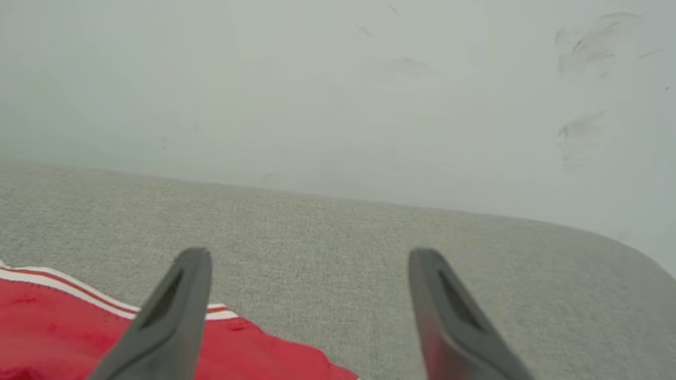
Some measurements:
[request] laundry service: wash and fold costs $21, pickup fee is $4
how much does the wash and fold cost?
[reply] the wash and fold costs $21.
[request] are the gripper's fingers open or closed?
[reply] open
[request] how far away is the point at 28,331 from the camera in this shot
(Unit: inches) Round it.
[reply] about 7 inches
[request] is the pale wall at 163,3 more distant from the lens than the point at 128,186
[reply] yes
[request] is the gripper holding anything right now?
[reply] no, nothing between the fingers
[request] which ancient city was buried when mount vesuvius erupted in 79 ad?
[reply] pompeii was buried by the eruption, along with nearby towns like herculaneum.
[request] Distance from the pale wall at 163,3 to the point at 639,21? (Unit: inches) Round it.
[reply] about 19 inches
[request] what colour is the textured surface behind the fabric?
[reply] grey
